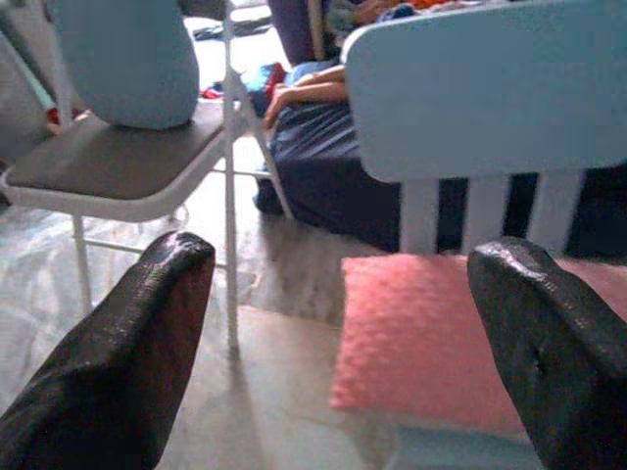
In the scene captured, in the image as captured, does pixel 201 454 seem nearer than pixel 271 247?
Yes

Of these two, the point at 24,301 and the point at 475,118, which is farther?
the point at 24,301

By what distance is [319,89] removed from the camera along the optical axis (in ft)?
3.58

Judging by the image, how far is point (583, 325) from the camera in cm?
6.1

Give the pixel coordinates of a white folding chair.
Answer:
[128,171]

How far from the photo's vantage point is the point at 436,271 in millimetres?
500

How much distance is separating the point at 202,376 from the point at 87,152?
1.672 feet

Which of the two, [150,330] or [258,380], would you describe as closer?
[150,330]

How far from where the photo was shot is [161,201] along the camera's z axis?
628 mm

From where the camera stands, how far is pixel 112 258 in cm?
109.0

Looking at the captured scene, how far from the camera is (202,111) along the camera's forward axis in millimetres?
818

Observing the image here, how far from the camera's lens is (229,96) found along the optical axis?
2.362 feet

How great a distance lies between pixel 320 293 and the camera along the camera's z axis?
0.94 m

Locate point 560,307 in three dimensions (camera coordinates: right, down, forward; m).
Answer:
(0.041, 0.012, 0.066)

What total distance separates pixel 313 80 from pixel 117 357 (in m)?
1.17

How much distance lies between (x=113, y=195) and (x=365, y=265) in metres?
0.42

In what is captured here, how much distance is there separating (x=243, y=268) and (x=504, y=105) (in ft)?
2.40

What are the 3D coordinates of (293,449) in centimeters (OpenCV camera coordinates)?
(-4.6, 40.0, 73.4)
